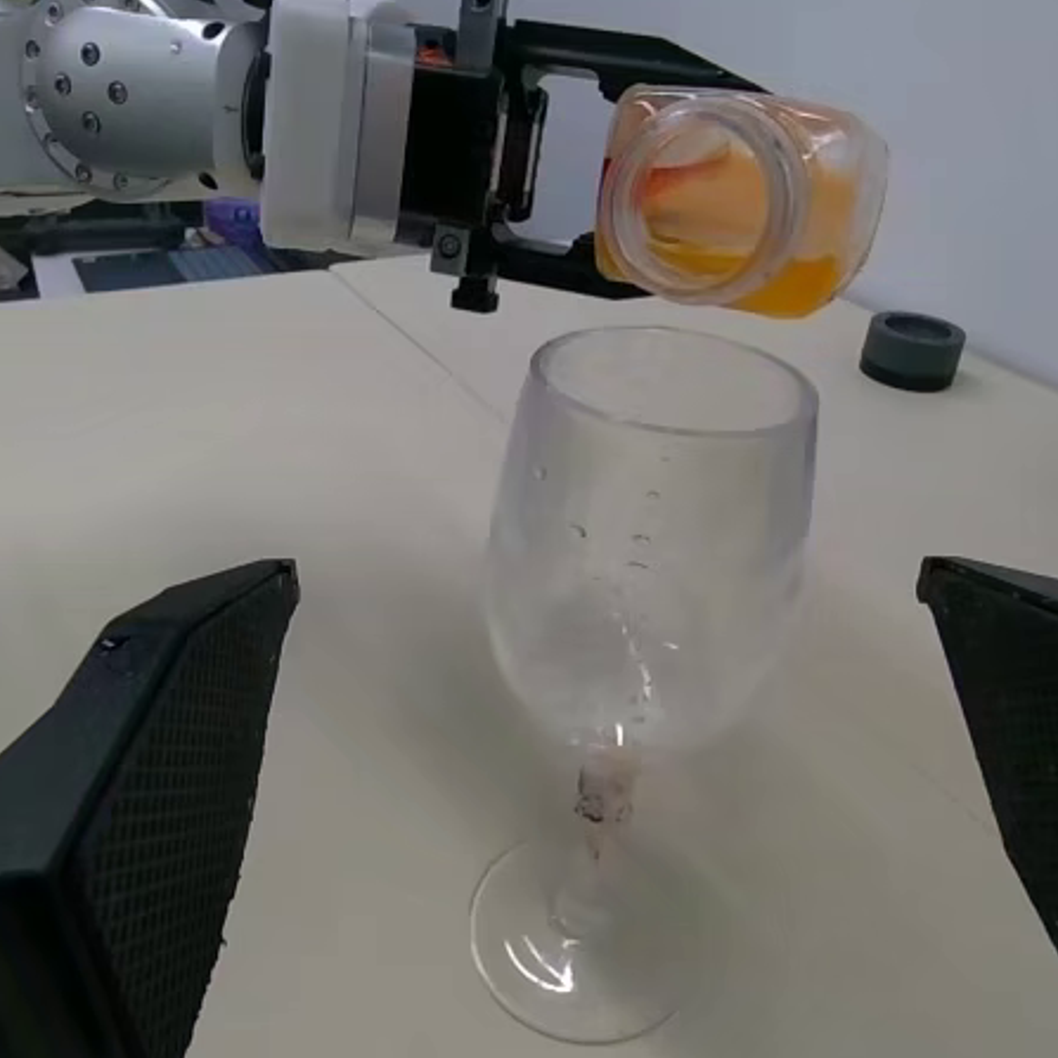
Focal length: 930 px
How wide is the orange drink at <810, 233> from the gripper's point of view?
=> ~4.6 cm
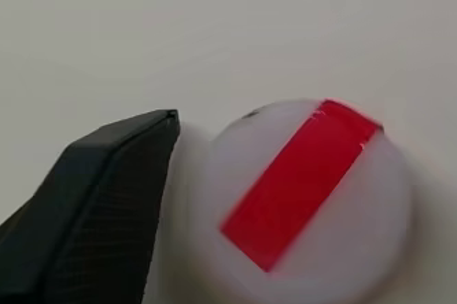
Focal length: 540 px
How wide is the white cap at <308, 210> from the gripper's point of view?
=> ~3.5 cm
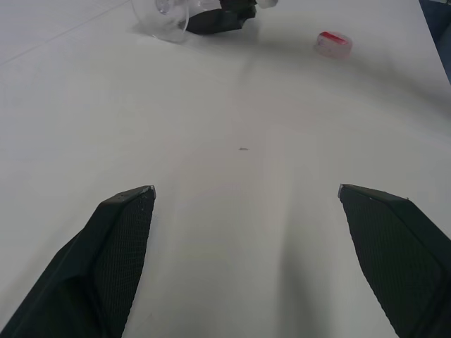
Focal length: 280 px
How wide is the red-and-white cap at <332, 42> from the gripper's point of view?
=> ~4.0 cm
